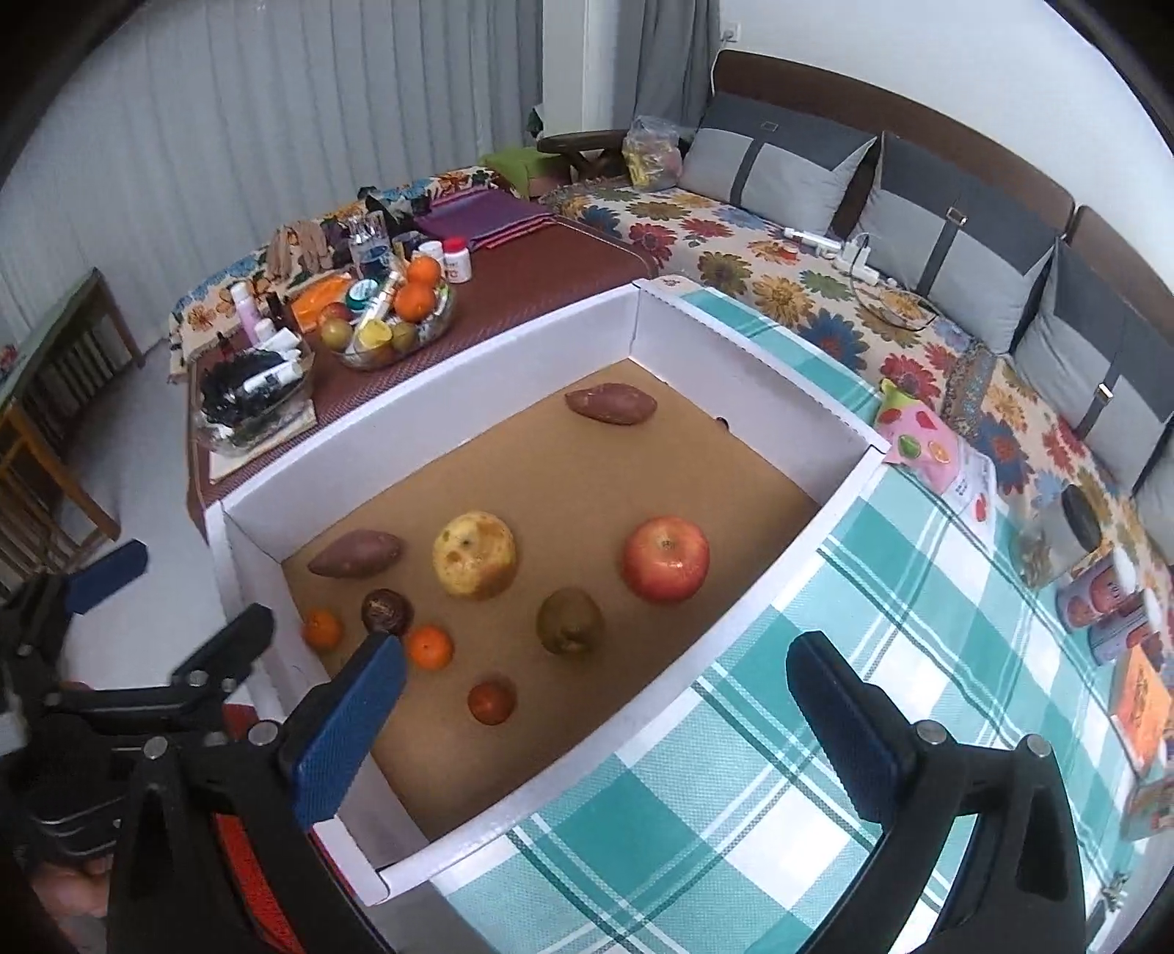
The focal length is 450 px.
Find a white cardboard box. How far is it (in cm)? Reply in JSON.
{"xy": [706, 362], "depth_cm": 43.2}
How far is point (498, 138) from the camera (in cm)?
220.6
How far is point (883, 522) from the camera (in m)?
0.403
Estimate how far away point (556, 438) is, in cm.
44.3
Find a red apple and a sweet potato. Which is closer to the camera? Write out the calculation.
Red apple: at (666, 551), depth ≈ 31.8 cm
Sweet potato: at (613, 402), depth ≈ 43.5 cm
Compare the depths: 31.8 < 43.5
Closer: red apple
